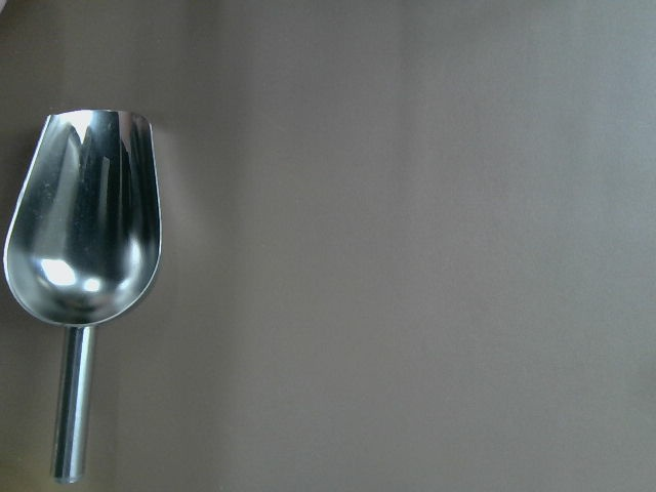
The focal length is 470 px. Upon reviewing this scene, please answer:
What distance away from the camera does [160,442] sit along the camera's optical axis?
13.64 inches

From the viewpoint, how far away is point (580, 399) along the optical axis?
355mm

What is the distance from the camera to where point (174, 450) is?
0.35 m

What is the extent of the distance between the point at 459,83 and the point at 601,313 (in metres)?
0.20

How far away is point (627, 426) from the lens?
1.172 feet

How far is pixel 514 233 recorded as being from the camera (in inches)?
13.72

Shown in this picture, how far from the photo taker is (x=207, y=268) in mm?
342

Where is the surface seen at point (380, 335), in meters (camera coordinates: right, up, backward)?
(0.038, -0.067, -0.349)

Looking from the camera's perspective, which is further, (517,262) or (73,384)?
(517,262)

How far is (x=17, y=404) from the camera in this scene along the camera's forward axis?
34.2cm

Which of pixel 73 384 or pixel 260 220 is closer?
pixel 73 384

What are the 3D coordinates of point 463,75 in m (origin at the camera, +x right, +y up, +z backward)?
(0.097, 0.122, -0.342)

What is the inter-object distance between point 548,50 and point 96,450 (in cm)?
44.0

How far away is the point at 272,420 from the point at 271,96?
0.23 m

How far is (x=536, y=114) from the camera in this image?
34.5 cm

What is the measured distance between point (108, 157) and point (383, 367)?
245 millimetres

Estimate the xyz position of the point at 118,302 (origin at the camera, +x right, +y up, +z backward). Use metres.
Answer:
(-0.137, -0.038, -0.308)

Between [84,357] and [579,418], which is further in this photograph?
[579,418]

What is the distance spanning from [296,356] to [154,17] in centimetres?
26.2

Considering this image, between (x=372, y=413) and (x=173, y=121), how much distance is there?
0.842 ft

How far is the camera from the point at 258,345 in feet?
1.14
